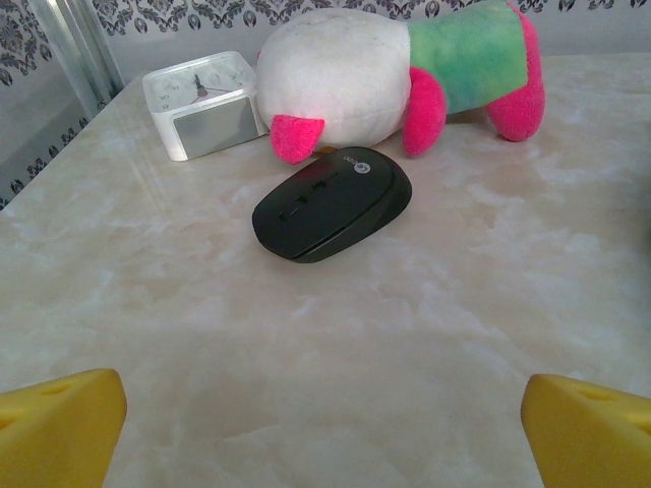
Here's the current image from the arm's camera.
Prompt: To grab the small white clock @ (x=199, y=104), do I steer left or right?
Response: Left

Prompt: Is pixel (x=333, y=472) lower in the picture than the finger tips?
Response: Yes

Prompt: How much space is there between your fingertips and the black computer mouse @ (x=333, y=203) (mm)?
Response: About 135 mm

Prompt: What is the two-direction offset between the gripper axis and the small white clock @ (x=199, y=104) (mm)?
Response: 87 mm left / 39 mm up

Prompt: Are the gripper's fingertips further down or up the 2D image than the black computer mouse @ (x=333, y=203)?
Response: Down

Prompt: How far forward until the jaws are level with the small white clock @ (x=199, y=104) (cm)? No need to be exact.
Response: About 23 cm

